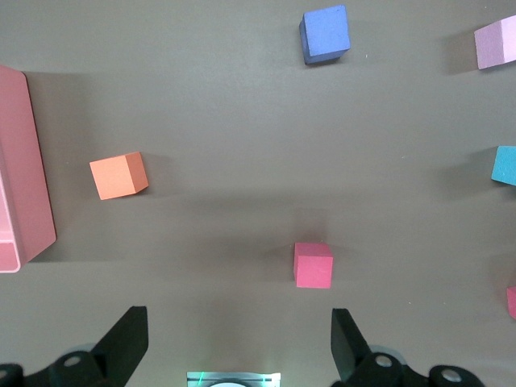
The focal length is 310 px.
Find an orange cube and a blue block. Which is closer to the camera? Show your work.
Orange cube: at (118, 175), depth: about 48.8 cm
Blue block: at (323, 27), depth: about 43.7 cm
Depths: 43.7 < 48.8
Answer: blue block
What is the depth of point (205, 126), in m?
0.528
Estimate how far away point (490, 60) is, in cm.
48.0
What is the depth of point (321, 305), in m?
0.608
